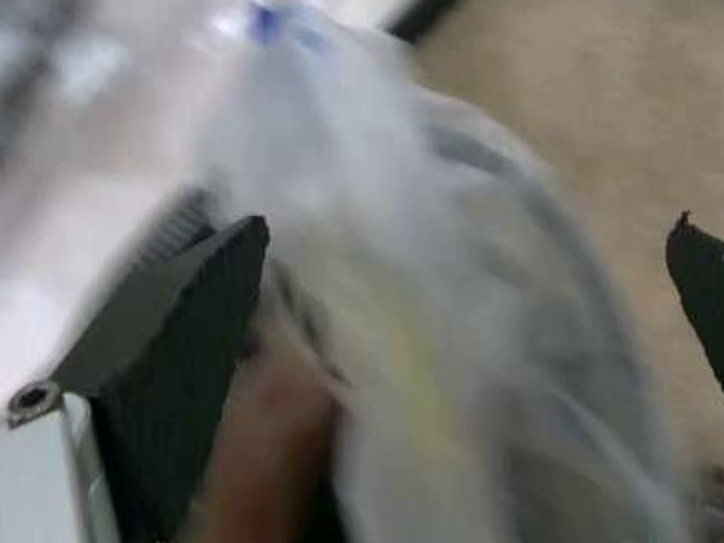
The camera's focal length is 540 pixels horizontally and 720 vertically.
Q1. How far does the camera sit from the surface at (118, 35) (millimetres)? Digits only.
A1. 359

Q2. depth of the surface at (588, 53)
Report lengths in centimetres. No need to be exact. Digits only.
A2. 58

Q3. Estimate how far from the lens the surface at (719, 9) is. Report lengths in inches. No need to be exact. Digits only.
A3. 22

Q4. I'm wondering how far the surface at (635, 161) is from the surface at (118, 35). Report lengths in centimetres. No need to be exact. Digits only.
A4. 46

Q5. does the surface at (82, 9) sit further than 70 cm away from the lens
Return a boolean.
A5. false

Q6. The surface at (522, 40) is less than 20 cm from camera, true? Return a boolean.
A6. false

